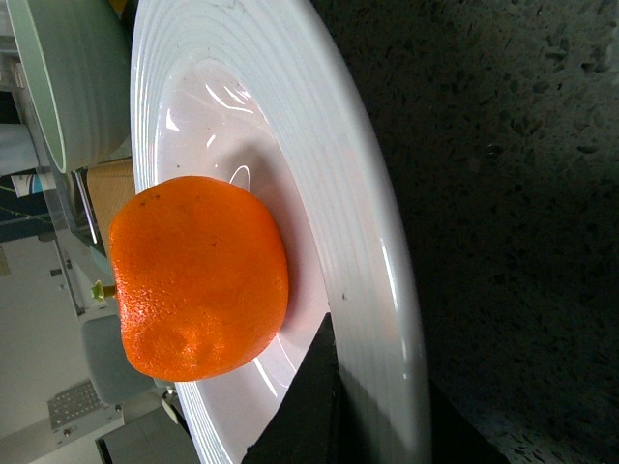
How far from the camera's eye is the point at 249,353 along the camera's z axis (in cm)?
13.3

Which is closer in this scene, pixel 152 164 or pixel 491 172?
pixel 491 172

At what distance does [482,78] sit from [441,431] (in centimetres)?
7.3

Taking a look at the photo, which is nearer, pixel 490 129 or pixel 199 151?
pixel 490 129

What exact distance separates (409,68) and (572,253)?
0.193 ft

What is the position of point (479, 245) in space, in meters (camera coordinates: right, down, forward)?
(0.042, 0.002, 0.095)

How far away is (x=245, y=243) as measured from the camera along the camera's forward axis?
12.9 cm

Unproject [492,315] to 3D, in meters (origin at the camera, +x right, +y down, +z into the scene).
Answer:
(0.047, 0.020, 0.098)

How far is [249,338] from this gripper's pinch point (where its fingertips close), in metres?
0.042

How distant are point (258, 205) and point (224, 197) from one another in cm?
1.3

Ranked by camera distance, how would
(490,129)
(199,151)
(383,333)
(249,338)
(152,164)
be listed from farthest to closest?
1. (152,164)
2. (199,151)
3. (249,338)
4. (490,129)
5. (383,333)

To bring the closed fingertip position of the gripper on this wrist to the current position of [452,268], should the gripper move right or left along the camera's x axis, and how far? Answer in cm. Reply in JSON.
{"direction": "right", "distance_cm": 3.1}

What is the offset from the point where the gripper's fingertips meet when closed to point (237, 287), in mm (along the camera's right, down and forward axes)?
(-31, -6, 24)

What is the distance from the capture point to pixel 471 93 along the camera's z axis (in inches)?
3.47

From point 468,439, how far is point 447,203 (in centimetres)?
5.7

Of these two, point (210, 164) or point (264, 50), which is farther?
point (210, 164)

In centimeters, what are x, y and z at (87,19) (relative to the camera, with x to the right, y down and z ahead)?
(-12.8, -12.5, 21.9)

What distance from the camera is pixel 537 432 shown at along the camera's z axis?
0.314 feet

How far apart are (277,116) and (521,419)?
9.6cm

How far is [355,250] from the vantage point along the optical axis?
6.4 cm

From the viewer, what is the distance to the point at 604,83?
0.068 m

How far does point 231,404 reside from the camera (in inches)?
7.23

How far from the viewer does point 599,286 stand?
7.6cm

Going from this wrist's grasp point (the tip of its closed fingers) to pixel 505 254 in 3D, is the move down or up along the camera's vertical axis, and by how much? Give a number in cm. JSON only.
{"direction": "up", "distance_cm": 1.8}

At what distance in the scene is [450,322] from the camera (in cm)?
10.9

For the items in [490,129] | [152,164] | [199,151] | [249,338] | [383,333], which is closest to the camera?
[383,333]
